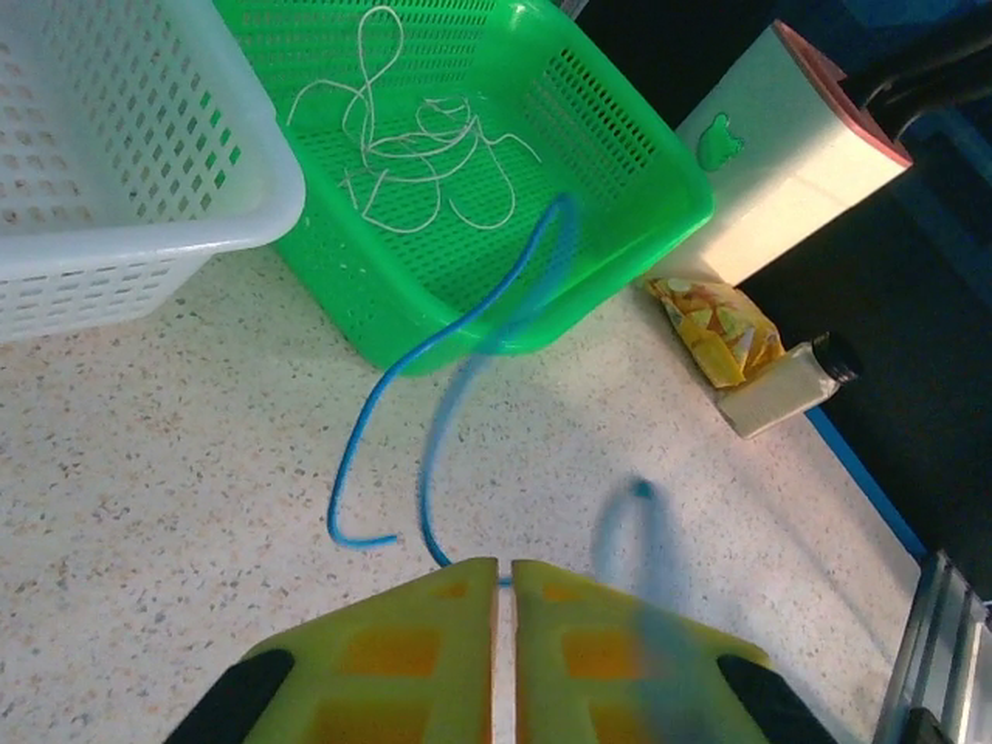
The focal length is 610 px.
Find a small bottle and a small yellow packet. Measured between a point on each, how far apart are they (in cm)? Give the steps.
Small bottle: at (811, 372), depth ~ 46.0 cm
Small yellow packet: at (729, 334), depth ~ 49.5 cm
Gap in the image plane ~ 6.0 cm
Depth gap = 49.5 - 46.0 = 3.5 cm
Total distance = sqrt(gap in the image plane**2 + depth gap**2) = sqrt(6.0**2 + 3.5**2) = 6.9 cm
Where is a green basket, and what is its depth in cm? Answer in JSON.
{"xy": [535, 78], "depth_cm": 54.7}
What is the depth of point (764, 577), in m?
0.441
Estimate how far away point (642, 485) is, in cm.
41.9
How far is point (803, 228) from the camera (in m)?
0.523
